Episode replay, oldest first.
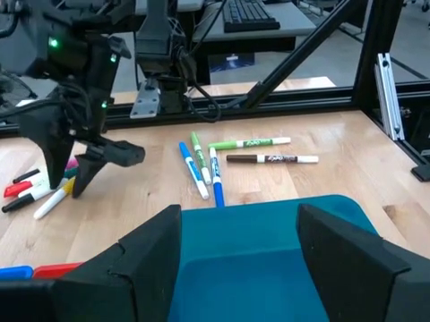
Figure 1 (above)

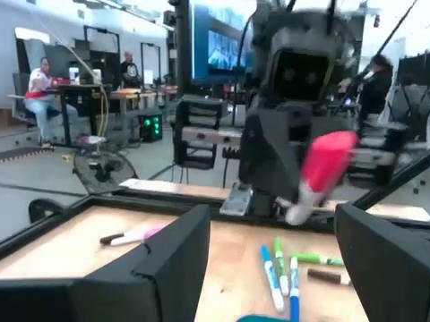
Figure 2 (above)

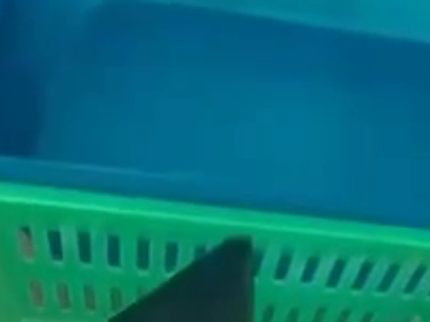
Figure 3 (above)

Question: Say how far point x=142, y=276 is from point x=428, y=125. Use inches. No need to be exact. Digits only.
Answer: 5

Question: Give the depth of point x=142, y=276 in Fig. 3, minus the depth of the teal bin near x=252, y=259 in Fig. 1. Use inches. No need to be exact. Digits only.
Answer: -5

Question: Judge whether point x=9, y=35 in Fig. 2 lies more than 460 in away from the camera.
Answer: No.

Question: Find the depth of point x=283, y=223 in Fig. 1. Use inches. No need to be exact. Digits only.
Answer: 12

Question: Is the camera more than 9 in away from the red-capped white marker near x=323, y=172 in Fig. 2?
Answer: No.

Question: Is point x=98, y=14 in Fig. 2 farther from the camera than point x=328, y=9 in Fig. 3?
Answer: Yes.

